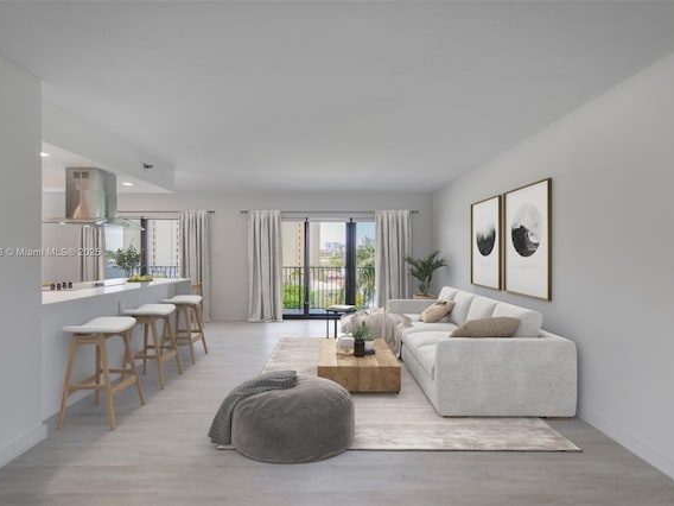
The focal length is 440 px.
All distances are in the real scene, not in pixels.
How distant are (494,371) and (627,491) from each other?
1.16 m

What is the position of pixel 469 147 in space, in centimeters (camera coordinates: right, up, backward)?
(147, 117, -497)

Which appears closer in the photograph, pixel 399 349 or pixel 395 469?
pixel 395 469

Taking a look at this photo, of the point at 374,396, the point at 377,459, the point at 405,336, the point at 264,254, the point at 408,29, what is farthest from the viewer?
the point at 264,254

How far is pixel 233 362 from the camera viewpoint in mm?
5301

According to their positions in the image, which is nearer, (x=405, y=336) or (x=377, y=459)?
(x=377, y=459)

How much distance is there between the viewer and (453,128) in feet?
13.8

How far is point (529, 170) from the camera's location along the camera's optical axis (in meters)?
4.50

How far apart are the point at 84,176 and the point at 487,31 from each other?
4126 millimetres

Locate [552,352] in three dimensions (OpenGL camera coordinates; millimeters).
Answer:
(1684, -775, -3504)

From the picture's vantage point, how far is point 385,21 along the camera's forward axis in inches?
88.9

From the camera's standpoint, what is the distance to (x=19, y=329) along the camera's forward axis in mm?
2846

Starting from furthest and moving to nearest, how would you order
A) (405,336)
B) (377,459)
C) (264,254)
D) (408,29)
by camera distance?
(264,254) > (405,336) > (377,459) > (408,29)

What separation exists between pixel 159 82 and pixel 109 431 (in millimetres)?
2540

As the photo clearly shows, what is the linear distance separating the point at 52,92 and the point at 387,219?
6.16 m

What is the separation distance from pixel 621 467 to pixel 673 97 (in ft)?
7.37

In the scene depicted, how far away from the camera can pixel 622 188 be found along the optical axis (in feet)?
10.1

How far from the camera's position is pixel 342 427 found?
293cm

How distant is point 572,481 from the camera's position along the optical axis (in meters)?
2.58

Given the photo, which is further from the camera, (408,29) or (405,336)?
(405,336)

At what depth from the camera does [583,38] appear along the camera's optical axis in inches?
96.0

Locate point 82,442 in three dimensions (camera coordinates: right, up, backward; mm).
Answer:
(-1770, -1315, -3049)

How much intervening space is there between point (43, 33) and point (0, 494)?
2.50 metres
